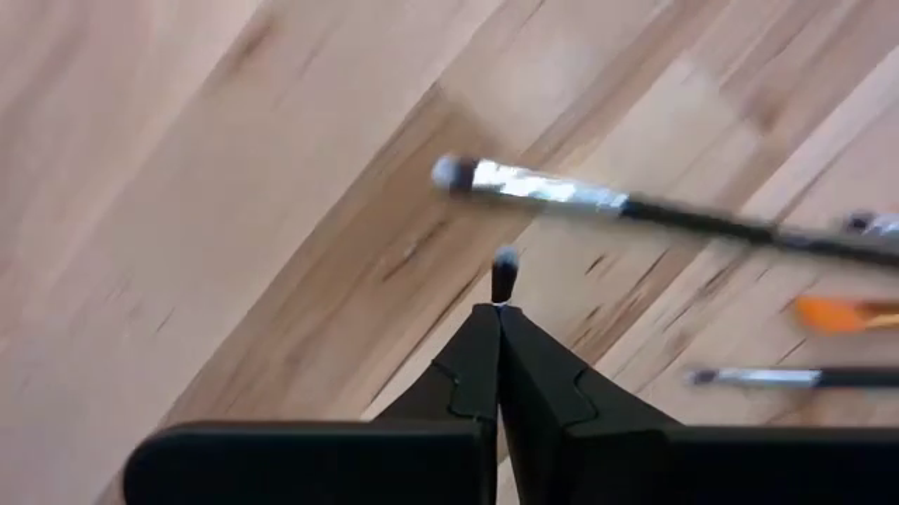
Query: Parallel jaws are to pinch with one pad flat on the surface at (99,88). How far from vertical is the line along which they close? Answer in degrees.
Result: About 0 deg
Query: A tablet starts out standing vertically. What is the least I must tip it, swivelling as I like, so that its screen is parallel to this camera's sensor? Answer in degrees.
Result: About 79 deg
